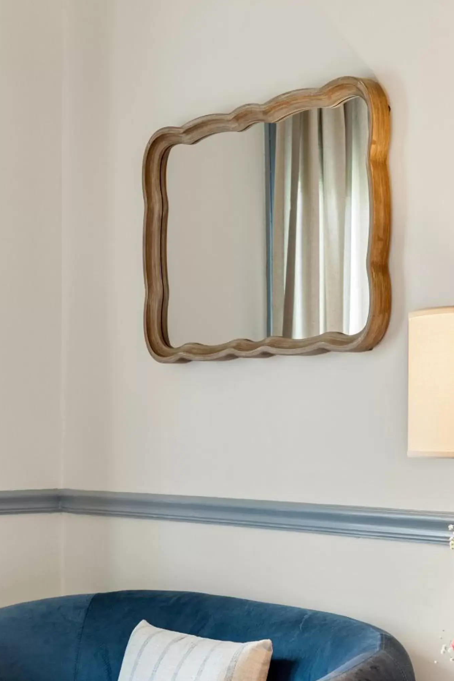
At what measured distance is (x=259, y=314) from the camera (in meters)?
3.27

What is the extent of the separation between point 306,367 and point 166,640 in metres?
0.81

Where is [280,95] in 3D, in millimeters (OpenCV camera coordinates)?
(145, -668, 3217)

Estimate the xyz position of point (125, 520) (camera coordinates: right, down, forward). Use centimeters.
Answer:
(-33, 59, 379)

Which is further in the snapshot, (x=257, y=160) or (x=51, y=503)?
(x=51, y=503)

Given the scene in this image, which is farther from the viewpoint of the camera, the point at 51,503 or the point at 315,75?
the point at 51,503

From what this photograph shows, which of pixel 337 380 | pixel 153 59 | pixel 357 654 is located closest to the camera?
pixel 357 654

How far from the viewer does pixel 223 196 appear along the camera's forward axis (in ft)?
11.2

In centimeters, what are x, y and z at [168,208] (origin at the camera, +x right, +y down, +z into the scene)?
(-18, -41, 365)

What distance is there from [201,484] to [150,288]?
0.64m

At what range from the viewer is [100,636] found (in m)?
3.37

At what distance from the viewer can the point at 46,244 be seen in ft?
13.5

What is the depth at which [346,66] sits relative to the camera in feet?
10.1

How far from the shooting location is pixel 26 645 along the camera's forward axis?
3426mm

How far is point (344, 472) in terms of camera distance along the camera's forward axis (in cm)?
302

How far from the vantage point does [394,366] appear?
9.54 ft

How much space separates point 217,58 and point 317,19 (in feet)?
1.40

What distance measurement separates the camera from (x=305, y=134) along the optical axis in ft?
10.3

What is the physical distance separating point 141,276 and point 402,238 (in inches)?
45.1

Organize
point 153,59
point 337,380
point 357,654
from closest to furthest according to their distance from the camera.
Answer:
point 357,654
point 337,380
point 153,59

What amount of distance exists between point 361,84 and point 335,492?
1.04 metres

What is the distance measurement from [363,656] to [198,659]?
1.63 ft

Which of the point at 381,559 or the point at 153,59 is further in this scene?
the point at 153,59
